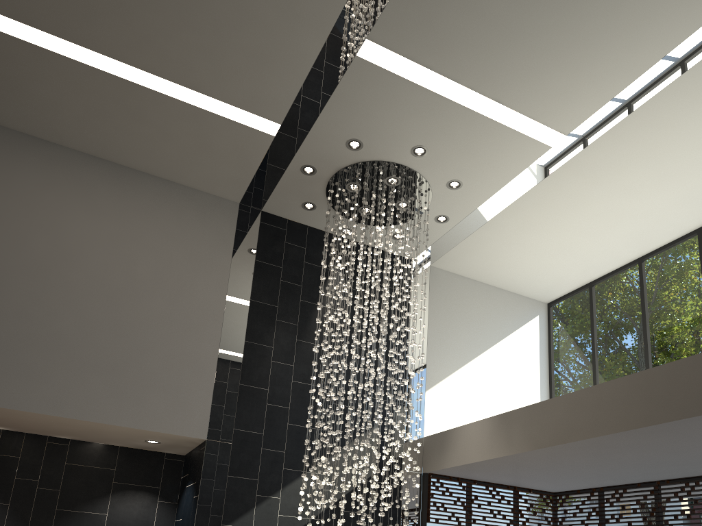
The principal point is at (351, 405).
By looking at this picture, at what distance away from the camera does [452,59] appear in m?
5.30

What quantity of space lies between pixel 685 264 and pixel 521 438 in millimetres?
3510

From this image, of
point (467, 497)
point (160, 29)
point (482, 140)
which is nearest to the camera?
point (160, 29)

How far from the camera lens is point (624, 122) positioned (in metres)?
5.88

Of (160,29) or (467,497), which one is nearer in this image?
(160,29)

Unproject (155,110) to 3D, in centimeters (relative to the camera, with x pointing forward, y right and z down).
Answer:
(617, -203, -307)

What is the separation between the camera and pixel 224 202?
297 inches

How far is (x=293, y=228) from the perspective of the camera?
26.0 ft

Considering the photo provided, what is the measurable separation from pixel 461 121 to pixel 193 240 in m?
3.41

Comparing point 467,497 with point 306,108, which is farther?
point 467,497

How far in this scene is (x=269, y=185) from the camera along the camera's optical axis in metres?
7.24

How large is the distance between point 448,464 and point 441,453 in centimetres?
24

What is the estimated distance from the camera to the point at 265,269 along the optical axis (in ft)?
25.0

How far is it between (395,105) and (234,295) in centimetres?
289

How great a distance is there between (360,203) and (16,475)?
5336 mm

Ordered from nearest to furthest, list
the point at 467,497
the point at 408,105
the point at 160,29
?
1. the point at 160,29
2. the point at 408,105
3. the point at 467,497

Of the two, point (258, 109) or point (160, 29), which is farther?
point (258, 109)

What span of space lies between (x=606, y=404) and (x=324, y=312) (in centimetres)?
384

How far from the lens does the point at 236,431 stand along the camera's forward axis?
22.9 ft

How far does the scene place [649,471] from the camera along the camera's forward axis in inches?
267

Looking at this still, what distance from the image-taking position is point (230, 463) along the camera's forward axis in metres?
6.87

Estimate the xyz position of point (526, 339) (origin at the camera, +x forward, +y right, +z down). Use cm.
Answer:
(938, 279, -104)

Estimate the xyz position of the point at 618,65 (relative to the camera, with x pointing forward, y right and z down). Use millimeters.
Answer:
(5241, 2367, -3013)
